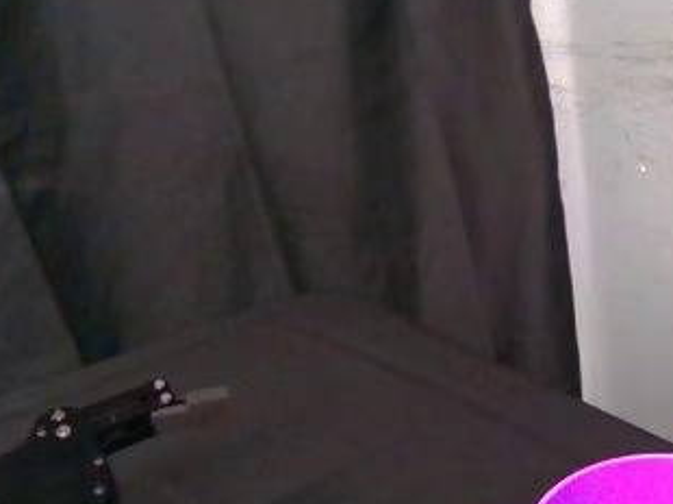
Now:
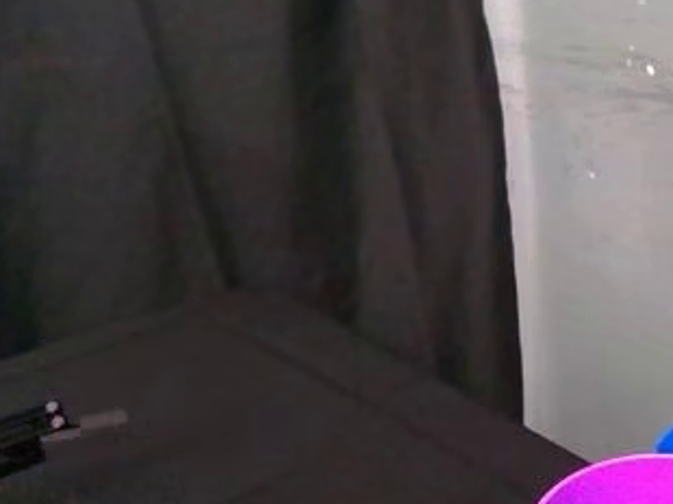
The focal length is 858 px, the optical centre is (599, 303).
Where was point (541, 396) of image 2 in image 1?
[599, 385]
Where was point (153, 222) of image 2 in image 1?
[225, 230]
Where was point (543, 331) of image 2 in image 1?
[600, 326]
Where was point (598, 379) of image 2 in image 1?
[656, 370]
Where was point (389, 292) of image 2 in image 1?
[449, 291]
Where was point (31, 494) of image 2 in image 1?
[129, 484]
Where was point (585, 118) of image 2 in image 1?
[634, 112]
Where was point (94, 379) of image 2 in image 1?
[178, 379]
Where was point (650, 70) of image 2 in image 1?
out of view
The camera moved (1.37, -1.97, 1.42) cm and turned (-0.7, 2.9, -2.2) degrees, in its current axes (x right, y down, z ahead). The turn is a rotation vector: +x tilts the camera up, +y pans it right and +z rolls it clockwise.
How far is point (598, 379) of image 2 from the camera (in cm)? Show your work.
In image 1: (656, 370)
Lens distortion: small
With the camera's turn undone = (656, 370) rotated by (0.7, -2.9, 2.2) degrees = (610, 361)
Disparity in y = 361 - 379 = -18 px
Pixels from centre = 361 - 303 = 58 px
Depth = (focal length × move down - pixels from centre × move ahead) / disparity = (858 × (-1.97) - 58 × 1.42) / (-18) = (-1690.26 - 82.36) / (-18) = -1772.62 / (-18) = 98.5 cm
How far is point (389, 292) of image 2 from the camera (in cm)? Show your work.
In image 1: (449, 291)
Lens distortion: small
With the camera's turn undone = (449, 291) rotated by (0.7, -2.9, 2.2) degrees = (405, 274)
Disparity in y = 274 - 292 = -18 px
Pixels from centre = 274 - 303 = -29 px
Depth = (focal length × move down - pixels from centre × move ahead) / disparity = (858 × (-1.97) - (-29) × 1.42) / (-18) = (-1690.26 - (-41.18)) / (-18) = -1649.08 / (-18) = 91.6 cm
